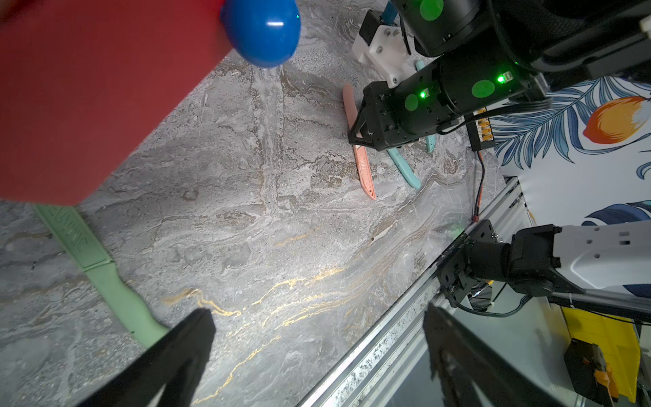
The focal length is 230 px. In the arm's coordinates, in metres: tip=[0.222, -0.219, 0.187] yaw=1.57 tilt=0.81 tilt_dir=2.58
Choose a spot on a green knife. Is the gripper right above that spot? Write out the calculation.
Green knife: pixel (105, 271)
Going straight down, the gripper lands at: (241, 271)
Error right in the image ≈ -0.111 m
Error up in the image ≈ 0.007 m
Image right, in the arm's axes = (cos(yaw), sin(yaw)) = (cos(1.57), sin(1.57)) = (0.001, 1.000)
Image up, in the arm's axes = (-sin(yaw), cos(yaw)) = (-1.000, 0.001)
Move = error right · image right + error up · image up = -0.111 · (0.001, 1.000) + 0.007 · (-1.000, 0.001) = (-0.007, -0.111) m
Goal = tip + move = (0.222, -0.219) + (-0.007, -0.111) = (0.215, -0.330) m
Distance to move = √((-0.007)² + (-0.111)²) = 0.111 m
Lined up (within 0.02 m)? 0.111 ≥ 0.02, so no
